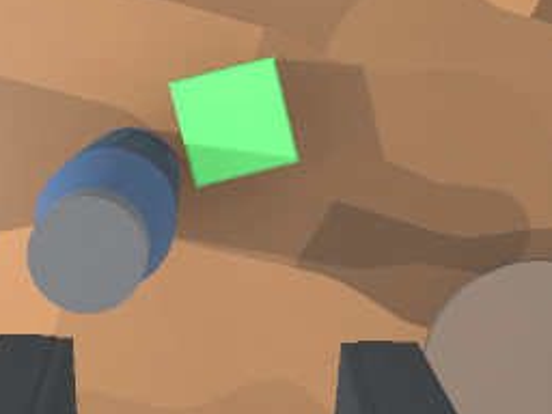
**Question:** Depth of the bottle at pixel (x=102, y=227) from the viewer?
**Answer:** 19.2 centimeters.

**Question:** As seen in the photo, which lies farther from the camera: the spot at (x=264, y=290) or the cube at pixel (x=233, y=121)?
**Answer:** The spot at (x=264, y=290).

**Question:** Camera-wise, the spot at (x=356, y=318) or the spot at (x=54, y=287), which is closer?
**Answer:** The spot at (x=54, y=287).

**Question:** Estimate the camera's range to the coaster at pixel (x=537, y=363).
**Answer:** 35.2 centimeters.

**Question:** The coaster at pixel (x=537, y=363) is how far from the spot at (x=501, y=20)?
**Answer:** 14.7 centimeters.

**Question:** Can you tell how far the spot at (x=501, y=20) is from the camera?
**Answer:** 32.7 centimeters.

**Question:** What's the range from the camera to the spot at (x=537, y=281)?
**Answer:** 34.5 centimeters.

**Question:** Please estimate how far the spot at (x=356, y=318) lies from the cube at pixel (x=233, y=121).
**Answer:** 11.1 centimeters.

